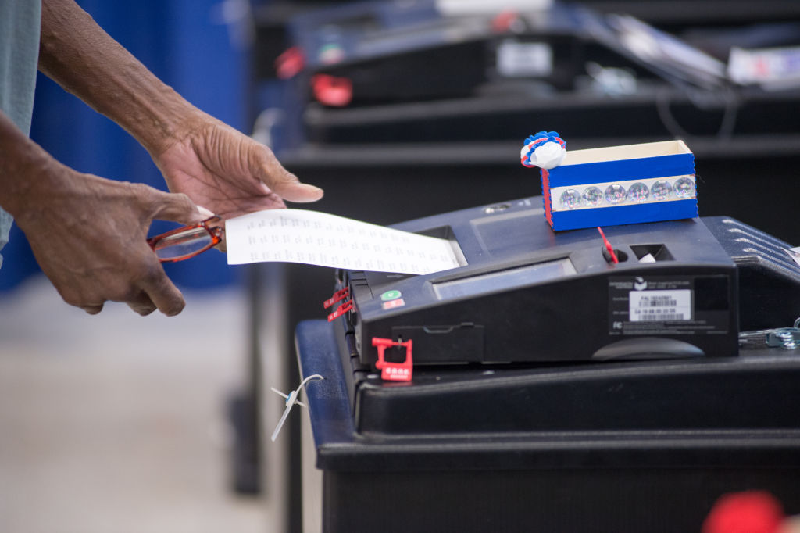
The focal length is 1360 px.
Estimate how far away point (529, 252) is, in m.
1.304
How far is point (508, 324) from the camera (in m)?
1.236
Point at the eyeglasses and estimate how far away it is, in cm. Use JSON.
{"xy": [187, 240], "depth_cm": 140.9}
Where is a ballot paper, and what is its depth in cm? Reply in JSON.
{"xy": [333, 242], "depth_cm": 134.5}
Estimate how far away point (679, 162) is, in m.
1.315
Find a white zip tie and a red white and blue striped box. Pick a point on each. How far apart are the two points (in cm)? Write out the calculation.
White zip tie: pixel (291, 402), depth: about 129.4 cm
Red white and blue striped box: pixel (622, 187), depth: about 132.6 cm
Offset in the image plane: about 38.1 cm
Depth offset = 132.6 - 129.4 = 3.2 cm
Distance = sqrt(offset in the image plane^2 + depth offset^2) = sqrt(38.1^2 + 3.2^2) = 38.2 cm
